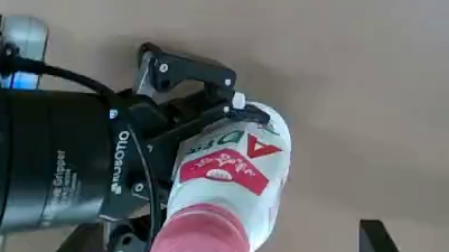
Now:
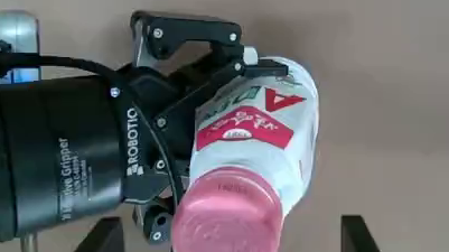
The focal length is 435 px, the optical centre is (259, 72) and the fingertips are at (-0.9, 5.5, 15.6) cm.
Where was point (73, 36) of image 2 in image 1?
[73, 45]
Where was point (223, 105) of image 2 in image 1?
[207, 143]
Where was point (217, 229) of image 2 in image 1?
out of view
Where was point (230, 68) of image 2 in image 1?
[219, 110]
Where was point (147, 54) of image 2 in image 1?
[148, 84]
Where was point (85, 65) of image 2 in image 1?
[89, 83]
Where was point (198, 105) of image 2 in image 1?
[184, 139]
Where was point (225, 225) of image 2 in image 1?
out of view
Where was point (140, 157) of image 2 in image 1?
[121, 177]
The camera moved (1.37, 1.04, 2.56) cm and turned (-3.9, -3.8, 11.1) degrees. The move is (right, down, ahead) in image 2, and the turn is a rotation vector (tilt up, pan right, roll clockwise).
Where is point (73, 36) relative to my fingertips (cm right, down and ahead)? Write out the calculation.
Match in image 1: (73, 45)
Lens distortion: small
With the camera's turn undone = (73, 45) rotated by (3.9, 3.8, -11.1) degrees = (101, 49)
Shift in x = 101 - 73 = 28 px
Pixels from centre = 101 - 259 = -158 px
Depth = (focal length * move right - pixels from centre * move ahead) / shift = (435 * 1.37 - (-158) * 2.56) / 28 = (595.95 - (-404.48)) / 28 = 1000.43 / 28 = 35.7 cm
Right of the camera = (x - centre x) * depth / focal length = (73 - 259) * 35.7 / 435 = -15.3 cm
Down from the camera = (y - centre y) * depth / focal length = (36 - 72) * 35.7 / 435 = -3.0 cm
From the fingertips = (right, down, depth) - fingertips = (-15.3, -3.0, 35.7) - (-0.9, 5.5, 15.6) = (-14.4, -8.5, 20.1) cm
Would the fingertips close on that exact spot? no
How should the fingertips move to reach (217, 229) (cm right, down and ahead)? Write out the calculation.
Match in image 1: out of view, so can't triangulate
Depth: about 16.2 cm
Right of the camera = (x - centre x) * depth / focal length = (217 - 259) * 16.2 / 435 = -1.6 cm
Down from the camera = (y - centre y) * depth / focal length = (229 - 72) * 16.2 / 435 = 5.8 cm
From the fingertips = (right, down, depth) - fingertips = (-1.6, 5.8, 16.2) - (-0.9, 5.5, 15.6) = (-0.7, 0.3, 0.6) cm
Would the fingertips close on that exact spot? maybe
